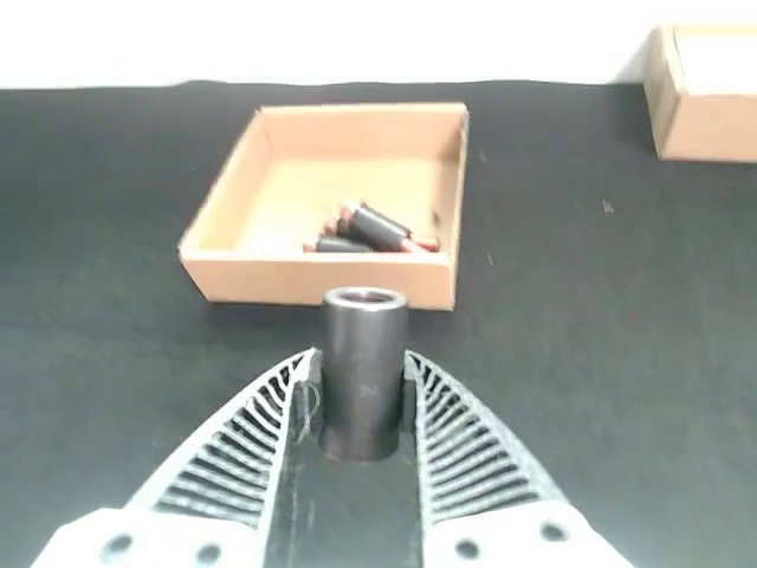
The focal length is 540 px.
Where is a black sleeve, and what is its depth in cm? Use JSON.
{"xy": [366, 326], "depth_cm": 11.4}
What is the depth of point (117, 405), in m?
0.299
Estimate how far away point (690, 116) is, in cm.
35.0
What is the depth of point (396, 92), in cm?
48.4
